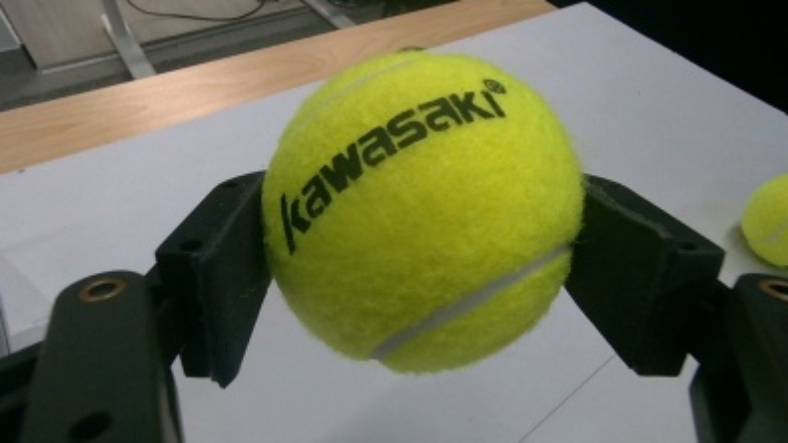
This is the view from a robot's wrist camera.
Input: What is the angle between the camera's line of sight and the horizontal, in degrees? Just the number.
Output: 49
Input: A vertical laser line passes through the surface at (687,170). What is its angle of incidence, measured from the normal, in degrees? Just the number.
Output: 0
